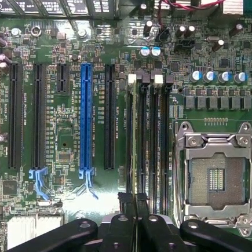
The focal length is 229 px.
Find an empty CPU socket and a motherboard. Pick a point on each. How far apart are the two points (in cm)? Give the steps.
Empty CPU socket: at (217, 177), depth ≈ 20.4 cm
Motherboard: at (70, 205), depth ≈ 20.1 cm
Gap across the image ≈ 13.3 cm
Depth gap = 20.4 - 20.1 = 0.3 cm
Distance = √(gap across the image² + depth gap²) = √(13.3² + 0.3²) = 13.3 cm
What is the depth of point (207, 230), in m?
0.09
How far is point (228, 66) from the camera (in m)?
0.21
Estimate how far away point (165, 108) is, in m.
0.20
